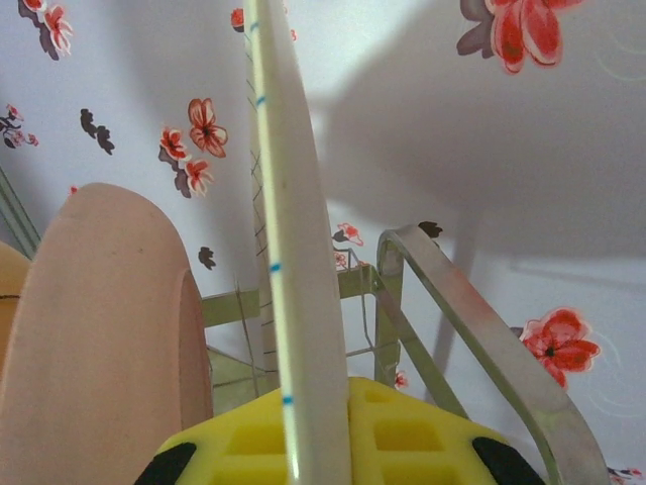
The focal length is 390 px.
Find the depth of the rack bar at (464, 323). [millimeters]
Its depth is about 192 millimeters.
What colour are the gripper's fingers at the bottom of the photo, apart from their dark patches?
They are yellow.
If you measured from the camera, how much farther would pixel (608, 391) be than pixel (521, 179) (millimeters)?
My estimate is 69 millimeters.
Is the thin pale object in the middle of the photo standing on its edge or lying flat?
It is standing upright on its edge.
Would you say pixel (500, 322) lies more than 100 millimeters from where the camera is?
Yep
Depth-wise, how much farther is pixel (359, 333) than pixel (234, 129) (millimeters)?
Something like 78 millimeters.
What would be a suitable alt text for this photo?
A robot gripper at a thin pale object with small marks along its edge, beside a metal rack and a floral-patterned surface.
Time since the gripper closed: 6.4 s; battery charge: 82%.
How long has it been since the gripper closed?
It has been 6.4 s since the gripper closed.
